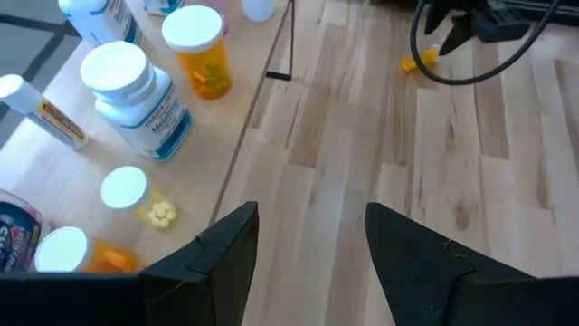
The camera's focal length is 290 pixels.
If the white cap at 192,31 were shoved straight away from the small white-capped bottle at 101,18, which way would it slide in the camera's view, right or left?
right

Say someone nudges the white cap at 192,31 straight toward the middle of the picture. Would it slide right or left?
right

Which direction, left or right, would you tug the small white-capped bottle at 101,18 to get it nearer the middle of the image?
right

